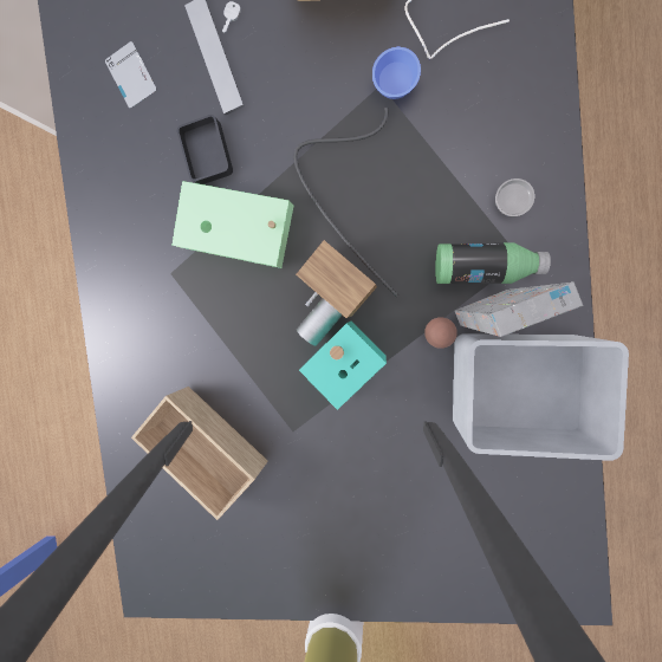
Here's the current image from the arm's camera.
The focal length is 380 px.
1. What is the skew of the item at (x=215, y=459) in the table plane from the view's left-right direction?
about 41 degrees
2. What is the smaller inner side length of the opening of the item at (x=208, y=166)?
about 2 inches
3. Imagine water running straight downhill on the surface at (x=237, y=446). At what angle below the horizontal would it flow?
about 90 degrees
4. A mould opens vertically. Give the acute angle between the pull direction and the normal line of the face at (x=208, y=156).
about 0 degrees
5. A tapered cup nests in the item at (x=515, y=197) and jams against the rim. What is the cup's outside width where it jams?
about 2 inches
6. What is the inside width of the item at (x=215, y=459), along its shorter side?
about 3 inches
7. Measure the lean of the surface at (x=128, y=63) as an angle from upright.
about 90 degrees
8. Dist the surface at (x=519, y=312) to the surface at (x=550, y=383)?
about 9 inches
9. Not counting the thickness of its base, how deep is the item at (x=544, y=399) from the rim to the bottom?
about 4 inches
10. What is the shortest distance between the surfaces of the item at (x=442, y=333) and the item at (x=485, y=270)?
about 2 inches
